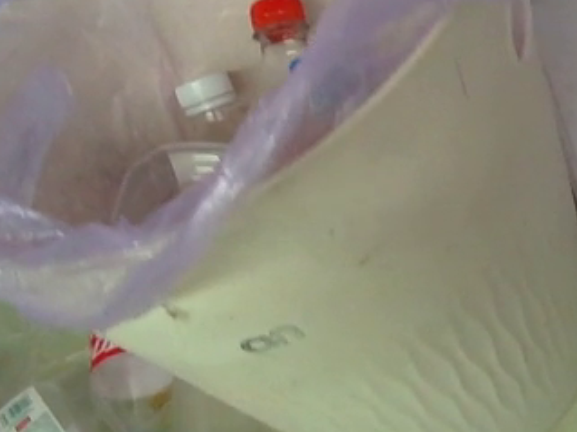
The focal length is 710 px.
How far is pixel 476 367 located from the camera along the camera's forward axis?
312 mm

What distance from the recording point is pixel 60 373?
2.161 ft

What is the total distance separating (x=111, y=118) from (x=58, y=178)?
0.051 m

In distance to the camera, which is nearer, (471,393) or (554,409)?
(471,393)

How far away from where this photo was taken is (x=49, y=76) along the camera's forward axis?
386 mm

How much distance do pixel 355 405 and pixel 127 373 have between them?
289 mm

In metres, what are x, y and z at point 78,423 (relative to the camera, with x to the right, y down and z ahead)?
(-0.151, 0.153, 0.549)

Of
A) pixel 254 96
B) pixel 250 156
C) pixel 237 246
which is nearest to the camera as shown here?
pixel 250 156

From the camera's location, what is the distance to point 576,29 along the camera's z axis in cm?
46.0

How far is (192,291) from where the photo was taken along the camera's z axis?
0.217 metres

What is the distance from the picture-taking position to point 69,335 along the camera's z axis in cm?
68.1

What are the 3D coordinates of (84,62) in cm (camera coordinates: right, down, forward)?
(-10.8, -8.3, 40.0)

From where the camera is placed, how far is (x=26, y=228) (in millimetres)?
245

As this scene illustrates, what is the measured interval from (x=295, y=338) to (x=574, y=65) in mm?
302

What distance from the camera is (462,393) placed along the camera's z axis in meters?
0.321

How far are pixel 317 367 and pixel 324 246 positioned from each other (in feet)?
0.241

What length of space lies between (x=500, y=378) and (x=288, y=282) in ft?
0.524

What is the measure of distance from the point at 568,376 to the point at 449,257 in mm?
186

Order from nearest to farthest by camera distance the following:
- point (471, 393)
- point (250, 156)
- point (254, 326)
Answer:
point (250, 156)
point (254, 326)
point (471, 393)

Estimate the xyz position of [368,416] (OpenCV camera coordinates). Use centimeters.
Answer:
(3.6, 9.1, 31.6)

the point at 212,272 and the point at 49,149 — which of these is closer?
the point at 212,272

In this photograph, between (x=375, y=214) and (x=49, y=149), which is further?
(x=49, y=149)

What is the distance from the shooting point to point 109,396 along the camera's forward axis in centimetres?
56.7
